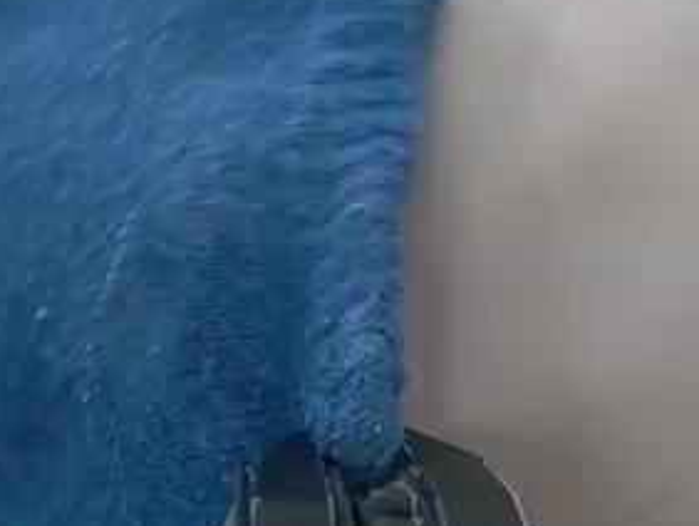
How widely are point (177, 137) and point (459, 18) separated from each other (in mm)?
36

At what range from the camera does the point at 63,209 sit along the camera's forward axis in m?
0.114

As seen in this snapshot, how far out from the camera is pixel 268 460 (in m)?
0.085

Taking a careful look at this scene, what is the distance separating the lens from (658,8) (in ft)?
0.377

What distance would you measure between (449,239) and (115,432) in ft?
0.135

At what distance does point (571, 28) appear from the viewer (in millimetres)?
116

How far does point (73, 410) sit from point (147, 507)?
1.5 centimetres

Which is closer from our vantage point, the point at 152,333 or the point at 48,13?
the point at 152,333

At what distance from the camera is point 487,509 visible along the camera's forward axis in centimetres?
7.5

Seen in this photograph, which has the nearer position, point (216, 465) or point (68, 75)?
point (216, 465)

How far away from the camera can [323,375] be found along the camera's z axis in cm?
9.1

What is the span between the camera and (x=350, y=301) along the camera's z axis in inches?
3.76

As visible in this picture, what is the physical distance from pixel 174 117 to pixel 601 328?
0.053 metres

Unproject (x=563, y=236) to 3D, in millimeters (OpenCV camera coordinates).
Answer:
(22, -2, 105)

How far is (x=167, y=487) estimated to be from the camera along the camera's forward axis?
0.319 ft

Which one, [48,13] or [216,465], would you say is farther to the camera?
[48,13]

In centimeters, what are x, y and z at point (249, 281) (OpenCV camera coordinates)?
(-1.0, 0.2, 10.1)

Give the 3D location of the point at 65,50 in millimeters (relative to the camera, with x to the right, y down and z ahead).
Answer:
(-37, -27, 126)

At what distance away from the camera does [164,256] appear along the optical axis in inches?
4.13

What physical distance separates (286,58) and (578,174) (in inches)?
1.36

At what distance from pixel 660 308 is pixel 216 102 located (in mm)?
53
